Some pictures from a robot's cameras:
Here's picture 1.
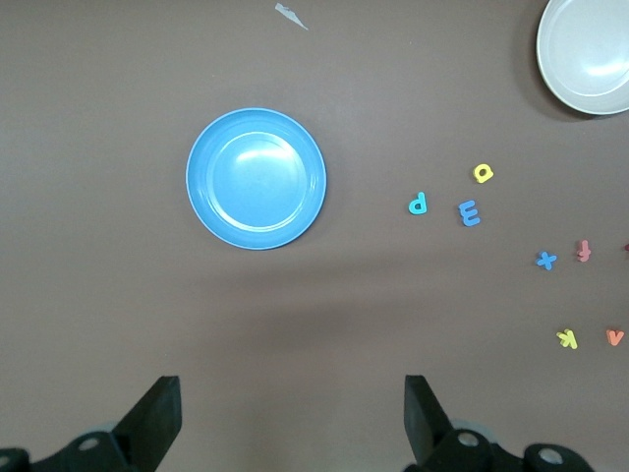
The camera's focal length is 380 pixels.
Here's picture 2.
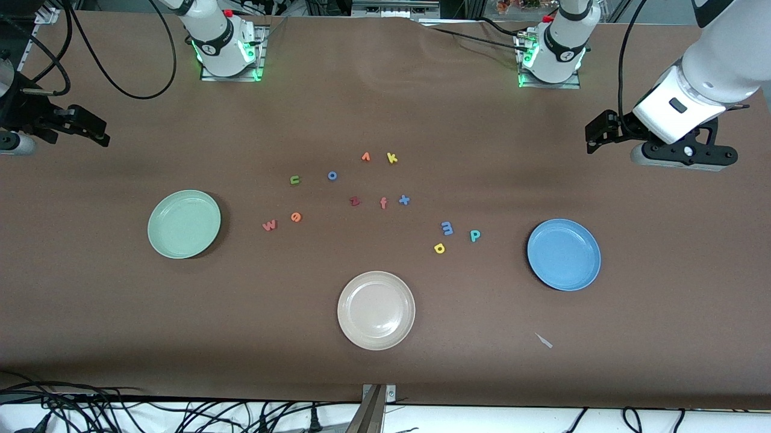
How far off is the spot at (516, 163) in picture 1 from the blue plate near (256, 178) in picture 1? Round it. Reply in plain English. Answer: Straight-line distance, the blue plate near (256, 178) in picture 1 to the spot at (516, 163) in picture 1: 15 inches.
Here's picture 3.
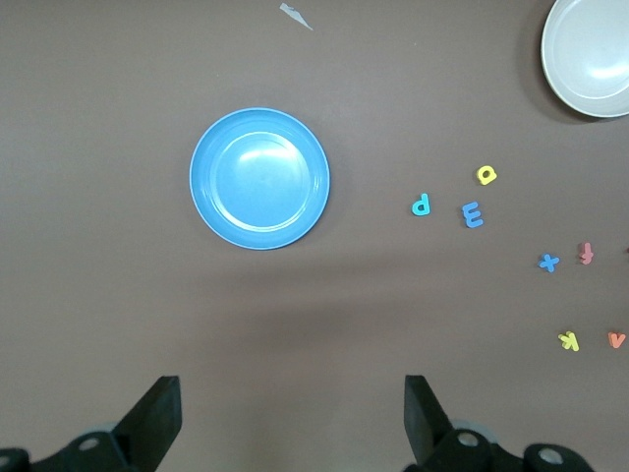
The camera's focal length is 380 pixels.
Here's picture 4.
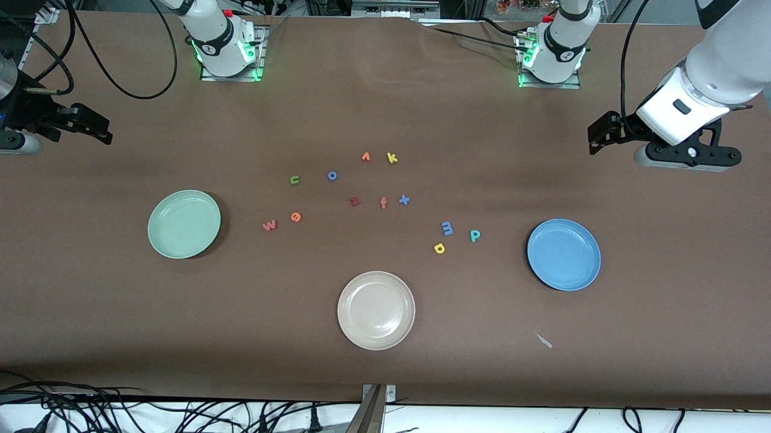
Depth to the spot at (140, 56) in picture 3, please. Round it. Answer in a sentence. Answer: The camera is separated from the spot at (140, 56) in picture 3 by 21 inches.
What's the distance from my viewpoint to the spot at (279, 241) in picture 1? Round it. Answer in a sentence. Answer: The camera sees the spot at (279, 241) in picture 1 at a depth of 22 inches.
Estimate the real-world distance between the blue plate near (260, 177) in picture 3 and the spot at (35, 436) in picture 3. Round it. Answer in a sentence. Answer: The actual distance between the blue plate near (260, 177) in picture 3 and the spot at (35, 436) in picture 3 is close to 22 inches.
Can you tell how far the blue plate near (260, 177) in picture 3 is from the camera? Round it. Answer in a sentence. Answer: The camera depth at the blue plate near (260, 177) in picture 3 is 22 inches.
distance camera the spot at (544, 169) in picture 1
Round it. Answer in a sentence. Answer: The spot at (544, 169) in picture 1 is at a depth of 22 inches.
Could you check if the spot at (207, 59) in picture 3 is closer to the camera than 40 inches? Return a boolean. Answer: true
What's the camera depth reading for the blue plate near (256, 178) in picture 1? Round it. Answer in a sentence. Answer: Measured from the camera, the blue plate near (256, 178) in picture 1 is 22 inches away.
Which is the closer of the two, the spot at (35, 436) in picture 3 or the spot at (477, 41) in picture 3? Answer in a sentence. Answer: In the depth comparison of the spot at (35, 436) in picture 3 and the spot at (477, 41) in picture 3, the closer one is the spot at (477, 41) in picture 3.
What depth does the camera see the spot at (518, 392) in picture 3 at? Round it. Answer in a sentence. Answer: The distance between the lens and the spot at (518, 392) in picture 3 is 24 inches.
